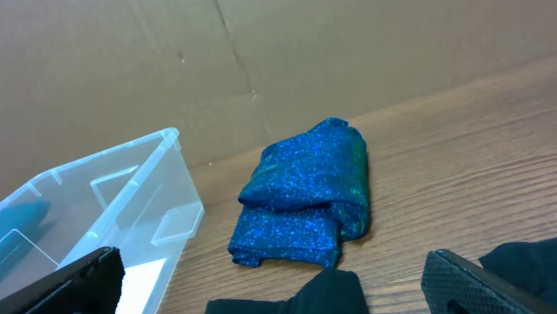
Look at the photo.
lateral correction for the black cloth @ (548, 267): Right.
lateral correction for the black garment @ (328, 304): Right.
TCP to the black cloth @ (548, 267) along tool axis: 11.2 cm.
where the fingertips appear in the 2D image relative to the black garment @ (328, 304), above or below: Above.
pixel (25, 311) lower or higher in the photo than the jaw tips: Lower.
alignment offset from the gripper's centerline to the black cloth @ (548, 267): 20.7 cm right and 11.2 cm down.
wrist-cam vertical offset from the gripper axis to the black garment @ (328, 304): 16.4 cm down.
